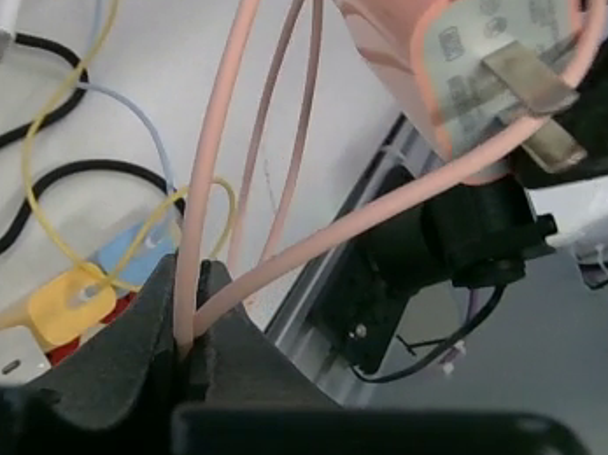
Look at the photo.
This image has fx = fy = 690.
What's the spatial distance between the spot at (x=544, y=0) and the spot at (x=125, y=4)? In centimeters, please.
43.7 centimeters
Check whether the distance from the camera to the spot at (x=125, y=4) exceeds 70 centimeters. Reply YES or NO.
NO
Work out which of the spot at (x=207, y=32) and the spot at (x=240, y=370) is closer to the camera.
the spot at (x=240, y=370)
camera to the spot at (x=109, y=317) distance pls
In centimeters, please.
32.4 centimeters
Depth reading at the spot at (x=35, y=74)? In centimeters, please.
41.6 centimeters
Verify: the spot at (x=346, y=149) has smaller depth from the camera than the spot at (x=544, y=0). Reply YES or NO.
NO
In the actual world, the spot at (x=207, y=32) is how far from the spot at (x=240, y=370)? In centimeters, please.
48.9 centimeters
